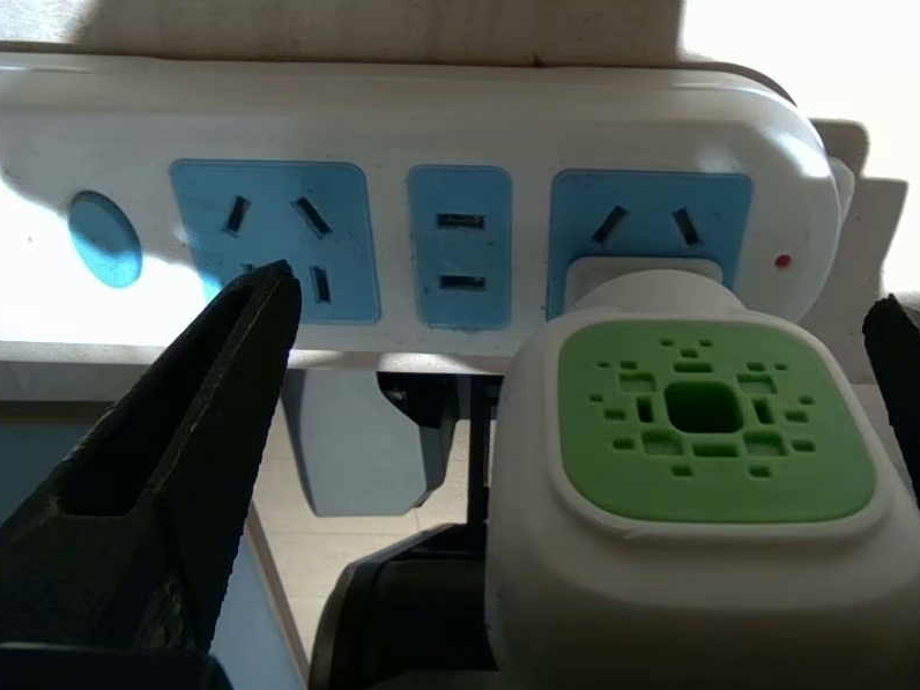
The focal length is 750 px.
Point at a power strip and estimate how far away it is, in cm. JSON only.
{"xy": [106, 178], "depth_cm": 14.9}
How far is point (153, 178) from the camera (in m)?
0.148
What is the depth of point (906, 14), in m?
0.153
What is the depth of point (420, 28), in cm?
15.3
